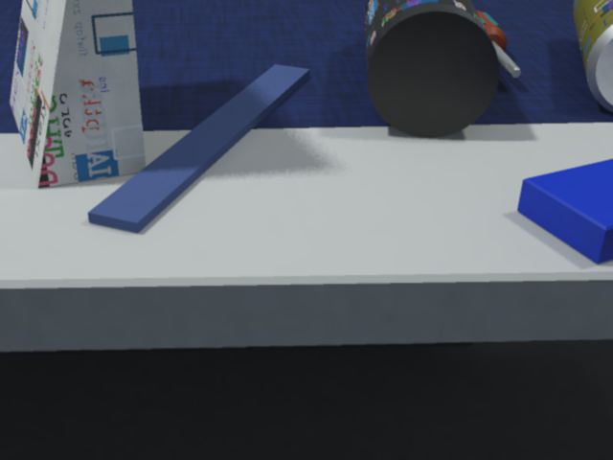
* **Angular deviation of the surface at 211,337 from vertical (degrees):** 0
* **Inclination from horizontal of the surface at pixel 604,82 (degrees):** 90
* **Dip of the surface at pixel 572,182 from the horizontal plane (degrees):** 0
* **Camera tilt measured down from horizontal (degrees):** 30
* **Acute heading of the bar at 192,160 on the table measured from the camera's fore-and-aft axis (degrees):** 18
